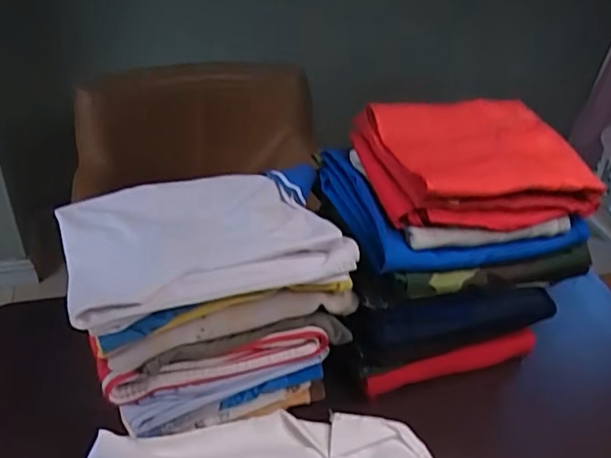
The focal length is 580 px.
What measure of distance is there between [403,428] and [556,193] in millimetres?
343

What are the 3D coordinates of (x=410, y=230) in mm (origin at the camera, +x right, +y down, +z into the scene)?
(115, 1, 630)

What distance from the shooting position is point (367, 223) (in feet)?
2.166

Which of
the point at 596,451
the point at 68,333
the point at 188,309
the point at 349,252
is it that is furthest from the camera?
the point at 596,451

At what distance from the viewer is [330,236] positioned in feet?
2.028

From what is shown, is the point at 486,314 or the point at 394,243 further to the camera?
the point at 486,314

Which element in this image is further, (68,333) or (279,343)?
(68,333)

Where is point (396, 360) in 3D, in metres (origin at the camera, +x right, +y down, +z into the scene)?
(0.121, 0.176, 0.767)

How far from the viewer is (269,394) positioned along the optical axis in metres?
0.687

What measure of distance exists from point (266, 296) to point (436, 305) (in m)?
0.223

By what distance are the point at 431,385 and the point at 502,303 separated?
0.158 m

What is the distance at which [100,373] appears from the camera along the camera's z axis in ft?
1.968

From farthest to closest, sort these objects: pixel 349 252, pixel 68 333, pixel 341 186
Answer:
pixel 68 333, pixel 341 186, pixel 349 252

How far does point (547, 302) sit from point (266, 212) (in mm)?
410

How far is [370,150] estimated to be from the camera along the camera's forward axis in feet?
2.205

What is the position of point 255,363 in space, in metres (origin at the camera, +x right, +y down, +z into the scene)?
(-0.057, 0.152, 0.652)

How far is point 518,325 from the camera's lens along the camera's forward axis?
2.632ft

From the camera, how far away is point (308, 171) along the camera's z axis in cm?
78.3

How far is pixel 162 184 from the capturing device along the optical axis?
0.729m

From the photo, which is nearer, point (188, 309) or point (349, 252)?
point (188, 309)

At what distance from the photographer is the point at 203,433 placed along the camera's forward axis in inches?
25.83

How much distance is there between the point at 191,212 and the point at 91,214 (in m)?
0.116

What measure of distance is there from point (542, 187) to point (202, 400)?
443mm
